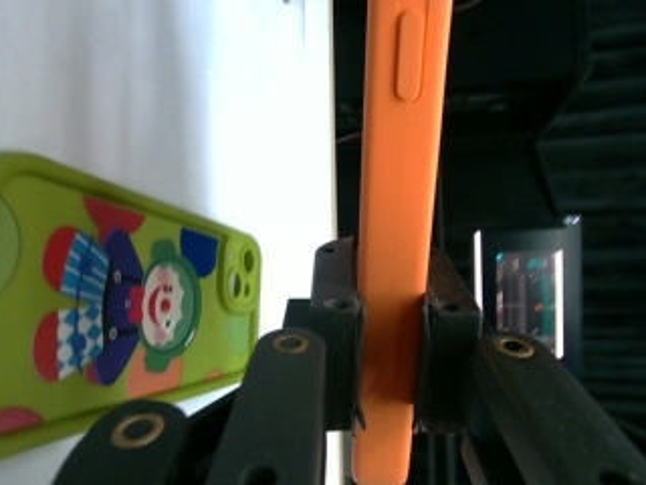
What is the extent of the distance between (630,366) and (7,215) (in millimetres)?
2214

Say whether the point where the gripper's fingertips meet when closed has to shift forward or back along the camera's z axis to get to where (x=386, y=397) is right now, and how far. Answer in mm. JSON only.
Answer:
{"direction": "back", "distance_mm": 25}

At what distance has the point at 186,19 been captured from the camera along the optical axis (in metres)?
0.20

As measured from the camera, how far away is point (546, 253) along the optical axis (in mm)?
1336

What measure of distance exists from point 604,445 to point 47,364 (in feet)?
0.41

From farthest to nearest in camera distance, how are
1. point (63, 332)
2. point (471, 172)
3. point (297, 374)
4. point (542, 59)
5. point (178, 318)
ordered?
point (471, 172)
point (542, 59)
point (178, 318)
point (63, 332)
point (297, 374)

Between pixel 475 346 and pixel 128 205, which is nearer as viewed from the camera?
pixel 475 346

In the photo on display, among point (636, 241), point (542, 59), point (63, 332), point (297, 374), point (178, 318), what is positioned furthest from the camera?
point (636, 241)

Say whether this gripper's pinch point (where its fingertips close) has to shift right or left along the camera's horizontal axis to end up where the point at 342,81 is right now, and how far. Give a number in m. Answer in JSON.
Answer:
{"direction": "right", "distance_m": 0.049}

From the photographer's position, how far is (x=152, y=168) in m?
0.17

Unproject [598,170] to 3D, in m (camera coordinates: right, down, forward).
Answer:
(1.094, -0.285, 1.706)

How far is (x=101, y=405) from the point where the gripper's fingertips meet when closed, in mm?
91

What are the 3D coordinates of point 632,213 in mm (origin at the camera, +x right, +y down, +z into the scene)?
(1223, -116, 1691)

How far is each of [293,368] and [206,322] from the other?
13.5cm

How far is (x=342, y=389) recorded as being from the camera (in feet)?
0.26

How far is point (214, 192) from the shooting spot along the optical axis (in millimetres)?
219

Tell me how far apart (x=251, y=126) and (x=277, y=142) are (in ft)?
0.13

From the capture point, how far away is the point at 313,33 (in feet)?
1.28

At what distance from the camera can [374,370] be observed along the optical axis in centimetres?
8.5

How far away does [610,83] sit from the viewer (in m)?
1.67

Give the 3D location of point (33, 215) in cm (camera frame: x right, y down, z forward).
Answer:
(-7.4, -0.7, 11.2)

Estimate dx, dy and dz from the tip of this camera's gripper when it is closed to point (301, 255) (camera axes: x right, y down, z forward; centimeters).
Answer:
(-2.8, 0.2, 22.9)

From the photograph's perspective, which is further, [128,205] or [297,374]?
[128,205]

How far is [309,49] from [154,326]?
0.30m

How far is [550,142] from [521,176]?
42.6 centimetres

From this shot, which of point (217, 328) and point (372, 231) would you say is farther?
point (217, 328)

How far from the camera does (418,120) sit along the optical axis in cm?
7.3
